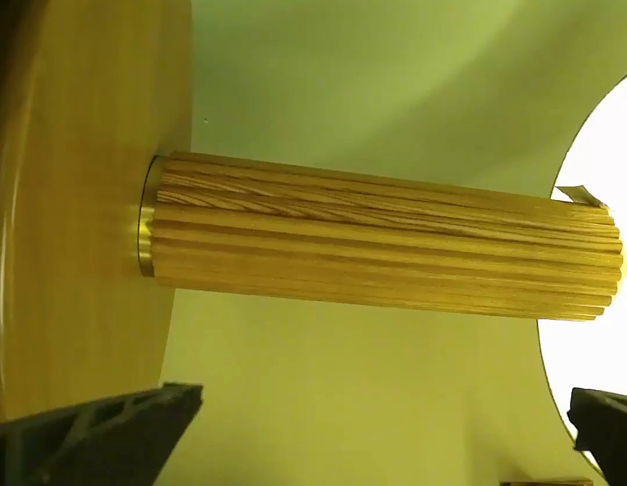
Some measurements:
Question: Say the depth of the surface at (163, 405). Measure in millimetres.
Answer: About 105 mm.

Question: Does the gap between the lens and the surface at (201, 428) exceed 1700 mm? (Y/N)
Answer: N

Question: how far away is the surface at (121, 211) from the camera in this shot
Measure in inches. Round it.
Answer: Depth: 16 in.

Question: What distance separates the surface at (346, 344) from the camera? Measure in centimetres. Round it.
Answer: The camera is 131 cm from the surface at (346, 344).

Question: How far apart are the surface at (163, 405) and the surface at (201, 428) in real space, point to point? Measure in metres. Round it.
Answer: Estimated: 1.17 m.

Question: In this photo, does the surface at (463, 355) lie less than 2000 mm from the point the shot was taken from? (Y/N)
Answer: Y

